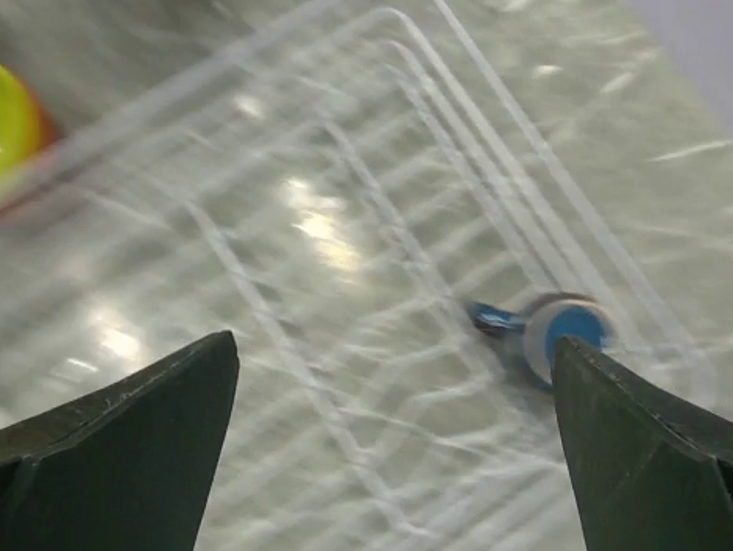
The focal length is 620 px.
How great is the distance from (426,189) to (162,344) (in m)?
0.218

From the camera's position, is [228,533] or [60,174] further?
[60,174]

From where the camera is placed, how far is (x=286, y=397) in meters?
0.434

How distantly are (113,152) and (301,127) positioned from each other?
139 mm

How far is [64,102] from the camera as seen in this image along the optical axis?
0.471 m

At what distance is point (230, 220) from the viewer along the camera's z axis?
17.87 inches

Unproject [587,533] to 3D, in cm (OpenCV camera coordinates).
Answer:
(4.2, 4.9, 11.5)

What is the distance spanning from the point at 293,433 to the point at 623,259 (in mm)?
269

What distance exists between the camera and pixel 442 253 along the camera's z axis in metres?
0.446

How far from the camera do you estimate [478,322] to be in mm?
400

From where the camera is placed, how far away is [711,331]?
0.432 m

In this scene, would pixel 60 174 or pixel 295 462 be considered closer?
pixel 295 462

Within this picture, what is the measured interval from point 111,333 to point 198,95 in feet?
0.606

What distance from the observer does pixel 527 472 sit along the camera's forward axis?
421mm

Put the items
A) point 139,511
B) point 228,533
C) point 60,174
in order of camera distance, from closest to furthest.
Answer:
point 139,511, point 228,533, point 60,174

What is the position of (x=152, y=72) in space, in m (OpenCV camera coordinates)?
(-0.161, -0.153, 0.473)

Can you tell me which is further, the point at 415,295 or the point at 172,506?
the point at 415,295

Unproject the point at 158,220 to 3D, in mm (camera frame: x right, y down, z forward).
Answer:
(-150, -40, 455)

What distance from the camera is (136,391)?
0.350ft

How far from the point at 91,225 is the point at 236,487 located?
0.700ft

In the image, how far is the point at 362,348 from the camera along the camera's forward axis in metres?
0.437

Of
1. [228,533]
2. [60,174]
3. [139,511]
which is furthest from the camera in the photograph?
[60,174]

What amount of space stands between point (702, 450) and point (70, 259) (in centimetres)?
45.5
